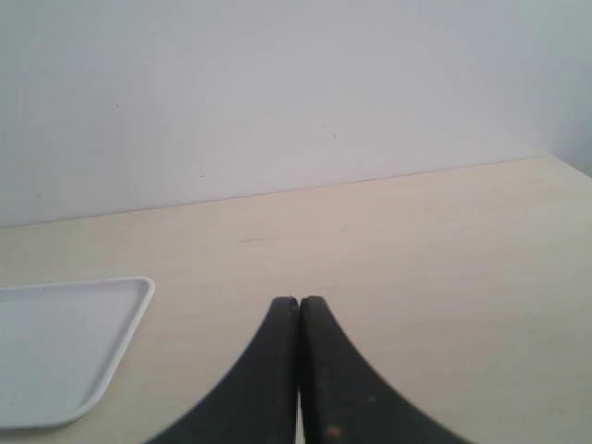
Input: For alignment with the tray at (64, 347), how should the TCP move sideways and vertically in the tool frame (cm)? Answer in a sentence.
Output: Move the gripper 21.8 centimeters left and 20.7 centimeters down.
Input: How much does the wrist need to advance for the fingertips to be even with the tray at (64, 347) (cm)? Tell me briefly.
Output: Close to 26.6 centimeters.
